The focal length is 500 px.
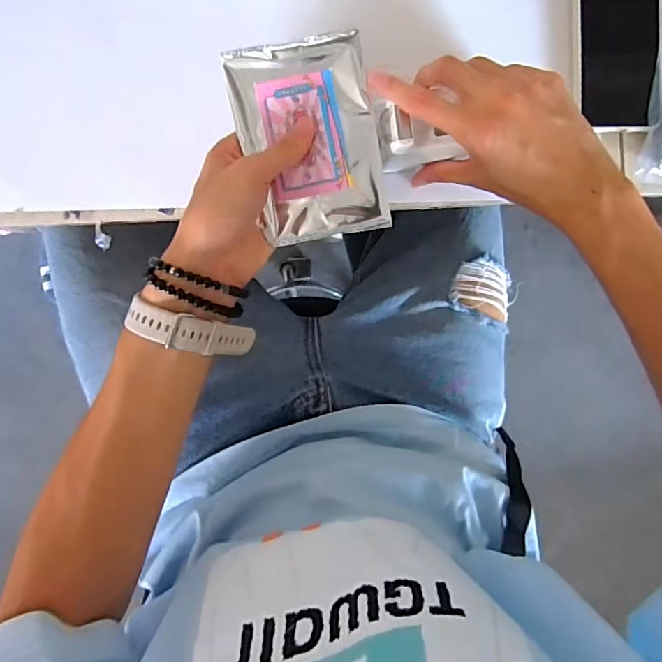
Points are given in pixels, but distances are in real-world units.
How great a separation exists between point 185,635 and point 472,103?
369 mm

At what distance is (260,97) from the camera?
341 millimetres

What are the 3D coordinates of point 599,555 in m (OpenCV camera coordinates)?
(0.633, 0.512, 1.236)

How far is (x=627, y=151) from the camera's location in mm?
404

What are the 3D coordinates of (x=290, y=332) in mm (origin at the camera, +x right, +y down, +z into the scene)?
(-37, -2, 495)

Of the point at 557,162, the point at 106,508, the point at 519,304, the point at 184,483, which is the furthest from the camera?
the point at 519,304

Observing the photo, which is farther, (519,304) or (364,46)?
(519,304)

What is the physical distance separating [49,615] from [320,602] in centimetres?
15.0

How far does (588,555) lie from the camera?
1.255 meters

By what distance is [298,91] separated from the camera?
1.110ft

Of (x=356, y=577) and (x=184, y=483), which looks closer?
(x=356, y=577)

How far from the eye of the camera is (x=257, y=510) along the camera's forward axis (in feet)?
1.388

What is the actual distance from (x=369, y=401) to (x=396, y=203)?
0.605 ft

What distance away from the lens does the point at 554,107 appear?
1.004ft

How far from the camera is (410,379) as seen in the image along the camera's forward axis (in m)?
0.486

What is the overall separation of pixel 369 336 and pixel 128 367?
23.0 cm

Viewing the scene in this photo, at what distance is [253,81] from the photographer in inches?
13.34

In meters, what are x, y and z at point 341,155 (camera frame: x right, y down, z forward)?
(0.009, -0.128, 0.348)

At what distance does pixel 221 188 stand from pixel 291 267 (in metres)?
0.781

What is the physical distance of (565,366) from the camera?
4.184 feet

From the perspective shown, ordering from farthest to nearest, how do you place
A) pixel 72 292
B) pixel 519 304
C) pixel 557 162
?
pixel 519 304, pixel 72 292, pixel 557 162

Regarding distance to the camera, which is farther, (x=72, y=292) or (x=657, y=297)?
(x=72, y=292)

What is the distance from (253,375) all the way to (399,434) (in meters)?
0.141
